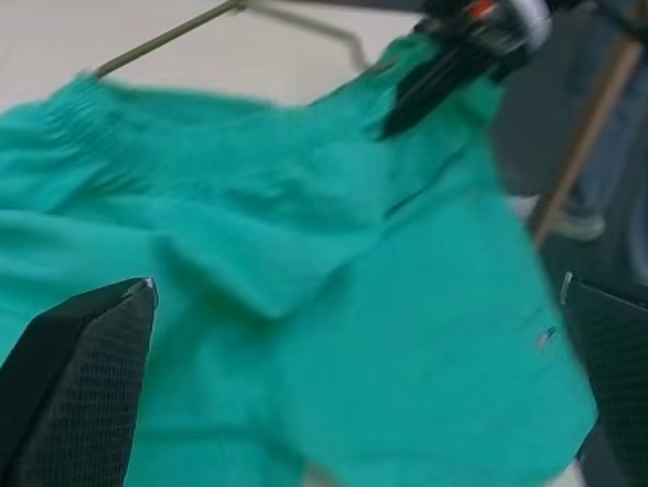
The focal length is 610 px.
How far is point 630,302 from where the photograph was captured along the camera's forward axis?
0.281ft

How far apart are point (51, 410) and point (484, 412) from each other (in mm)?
244

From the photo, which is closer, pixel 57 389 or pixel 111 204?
pixel 57 389

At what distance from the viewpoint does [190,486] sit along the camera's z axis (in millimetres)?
239

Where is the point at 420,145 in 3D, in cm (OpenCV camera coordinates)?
(5.8, -5.8, 36.2)

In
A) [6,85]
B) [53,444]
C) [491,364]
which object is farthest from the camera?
[6,85]

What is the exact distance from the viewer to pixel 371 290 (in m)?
0.312

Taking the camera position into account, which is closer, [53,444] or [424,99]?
[53,444]

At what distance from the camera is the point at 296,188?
0.316 metres

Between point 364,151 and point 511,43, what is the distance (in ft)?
0.317

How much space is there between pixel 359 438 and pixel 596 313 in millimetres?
185

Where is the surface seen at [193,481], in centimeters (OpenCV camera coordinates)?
(-5.2, 9.5, 24.0)

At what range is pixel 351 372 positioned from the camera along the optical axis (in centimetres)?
28.3

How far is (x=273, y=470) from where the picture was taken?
0.250 metres

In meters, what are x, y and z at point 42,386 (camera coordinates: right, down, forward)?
(-0.031, 0.016, 0.066)

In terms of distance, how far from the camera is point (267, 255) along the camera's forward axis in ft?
0.926

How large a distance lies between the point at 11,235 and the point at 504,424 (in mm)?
244

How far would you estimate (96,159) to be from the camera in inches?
12.47

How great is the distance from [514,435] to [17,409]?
250 mm

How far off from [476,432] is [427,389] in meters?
0.029

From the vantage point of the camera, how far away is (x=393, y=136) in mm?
353

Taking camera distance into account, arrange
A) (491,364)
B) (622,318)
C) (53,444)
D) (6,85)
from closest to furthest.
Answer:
(53,444) → (622,318) → (491,364) → (6,85)

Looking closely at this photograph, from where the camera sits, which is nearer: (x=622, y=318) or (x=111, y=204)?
(x=622, y=318)
